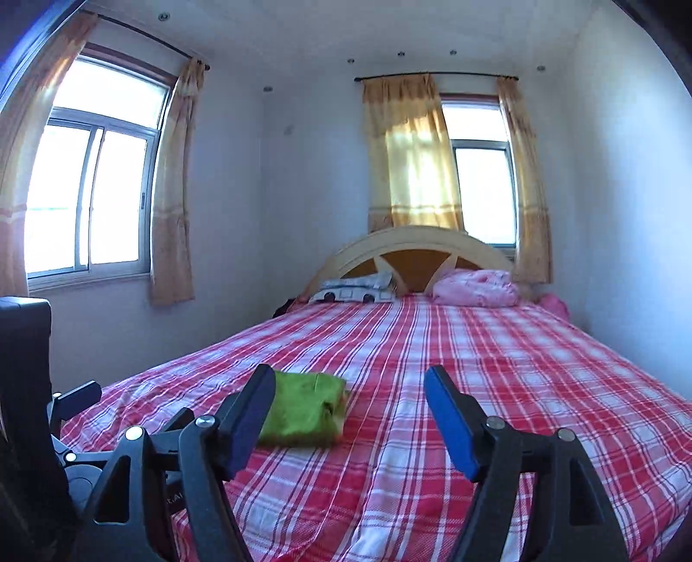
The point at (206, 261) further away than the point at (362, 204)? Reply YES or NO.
NO

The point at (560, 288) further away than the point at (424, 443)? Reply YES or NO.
YES

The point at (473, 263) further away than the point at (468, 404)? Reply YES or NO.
YES

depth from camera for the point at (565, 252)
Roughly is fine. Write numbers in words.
one hundred sixty-one centimetres

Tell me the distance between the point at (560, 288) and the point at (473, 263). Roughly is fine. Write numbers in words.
eighty-two centimetres

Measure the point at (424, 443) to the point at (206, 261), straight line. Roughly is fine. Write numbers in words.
one hundred eighty-five centimetres

